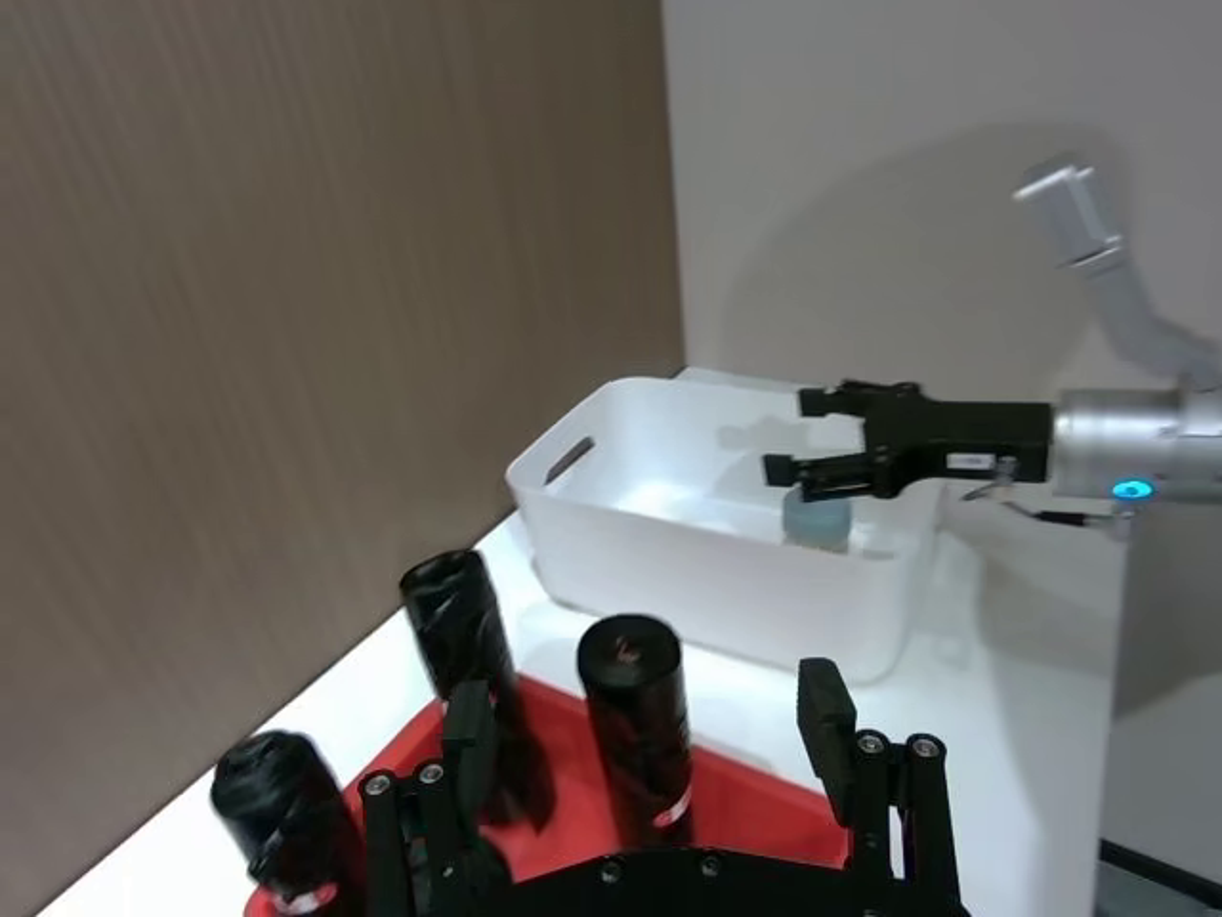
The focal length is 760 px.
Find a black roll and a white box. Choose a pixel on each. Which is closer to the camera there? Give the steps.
Black roll: pixel (631, 658), depth ≈ 32.1 cm
White box: pixel (621, 549), depth ≈ 51.8 cm
Depths: 32.1 < 51.8
Closer to the camera: black roll
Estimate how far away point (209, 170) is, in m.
0.429
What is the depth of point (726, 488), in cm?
68.2
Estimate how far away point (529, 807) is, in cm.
41.6
